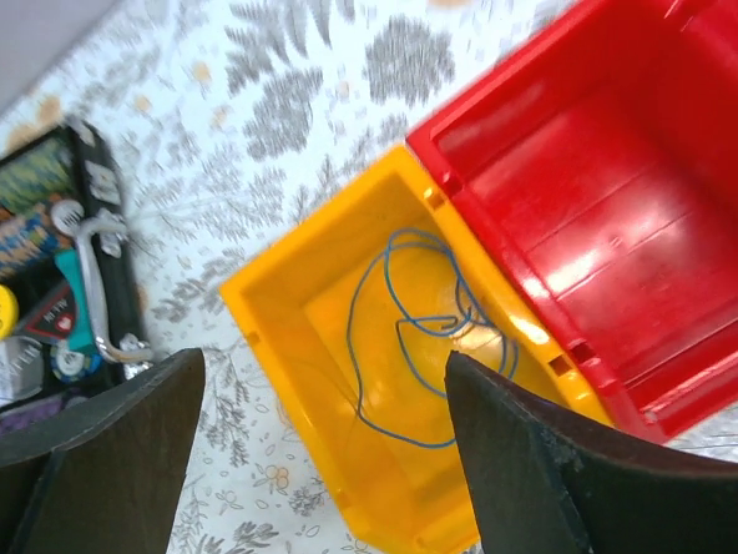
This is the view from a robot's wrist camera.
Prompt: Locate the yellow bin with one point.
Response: (314, 412)

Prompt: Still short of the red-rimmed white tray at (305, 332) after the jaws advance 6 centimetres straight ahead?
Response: Not in frame

